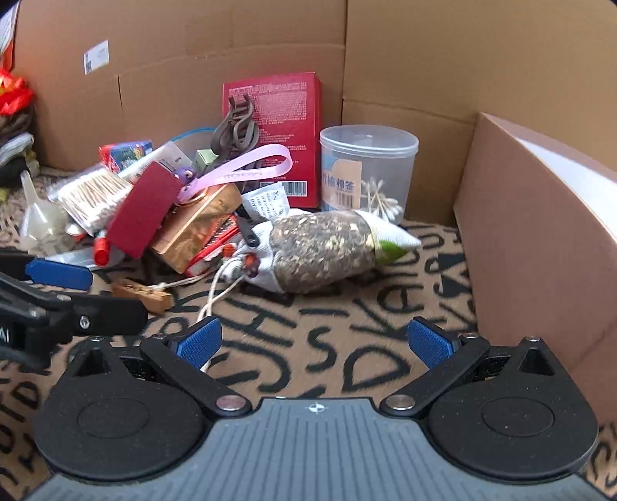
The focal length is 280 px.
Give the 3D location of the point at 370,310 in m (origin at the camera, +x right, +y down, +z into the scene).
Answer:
(0.036, 0.042, 0.193)

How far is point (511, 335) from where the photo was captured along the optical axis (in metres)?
0.12

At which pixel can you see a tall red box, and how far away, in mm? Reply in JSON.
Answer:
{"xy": [274, 116], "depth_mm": 257}

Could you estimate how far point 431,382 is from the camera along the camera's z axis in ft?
0.21

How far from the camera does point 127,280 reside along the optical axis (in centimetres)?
19.5

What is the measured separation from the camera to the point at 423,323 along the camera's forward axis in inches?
4.57

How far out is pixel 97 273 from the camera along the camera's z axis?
211 millimetres

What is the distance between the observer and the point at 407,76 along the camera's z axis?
246 mm

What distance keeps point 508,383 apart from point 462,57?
0.29m

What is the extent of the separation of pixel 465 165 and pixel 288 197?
196 mm

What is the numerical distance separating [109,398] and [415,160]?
0.32 m

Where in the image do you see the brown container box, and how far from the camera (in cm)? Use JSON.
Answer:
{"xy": [540, 239], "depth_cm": 11.4}

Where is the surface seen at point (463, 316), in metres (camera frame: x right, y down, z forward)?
(0.107, 0.049, 0.189)

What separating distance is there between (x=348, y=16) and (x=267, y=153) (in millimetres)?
181

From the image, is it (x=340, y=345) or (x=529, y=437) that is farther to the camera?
(x=340, y=345)

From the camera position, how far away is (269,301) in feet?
0.64

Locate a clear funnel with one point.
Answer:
[39,220]

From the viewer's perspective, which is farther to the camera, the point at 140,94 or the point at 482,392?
the point at 140,94

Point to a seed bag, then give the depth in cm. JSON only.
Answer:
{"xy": [320, 251], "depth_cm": 18.5}

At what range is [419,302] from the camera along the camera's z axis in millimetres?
200
